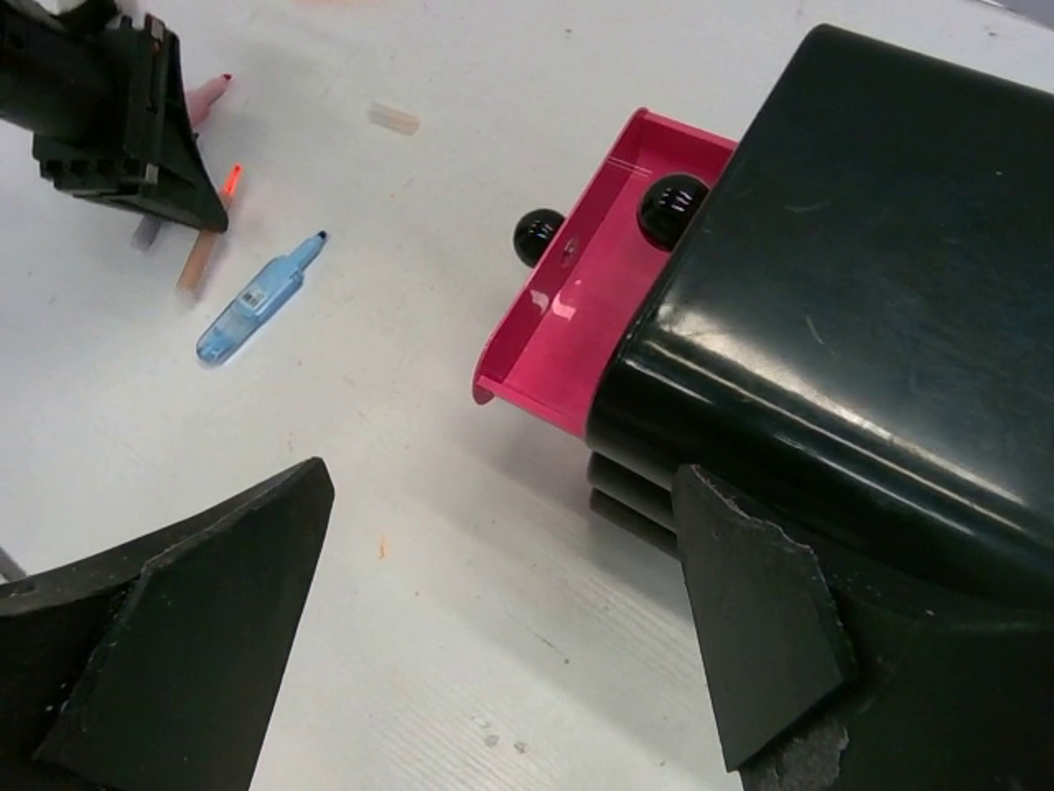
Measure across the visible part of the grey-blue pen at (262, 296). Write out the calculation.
True size ≈ 11.8 cm
Endpoints: (200, 359), (325, 234)
Size in the image = √((325 - 200)² + (359 - 234)²) = 177 px
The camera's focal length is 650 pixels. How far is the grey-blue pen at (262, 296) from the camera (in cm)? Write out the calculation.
Distance from the camera = focal length · true size / size in the image = 650 · 11.8 / 177 = 43.3 cm
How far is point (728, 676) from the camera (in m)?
0.112
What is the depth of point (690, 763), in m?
0.319
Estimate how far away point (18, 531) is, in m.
0.400
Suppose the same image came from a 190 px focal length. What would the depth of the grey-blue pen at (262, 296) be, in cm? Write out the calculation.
Distance from the camera = focal length · true size / size in the image = 190 · 11.8 / 177 = 12.7 cm
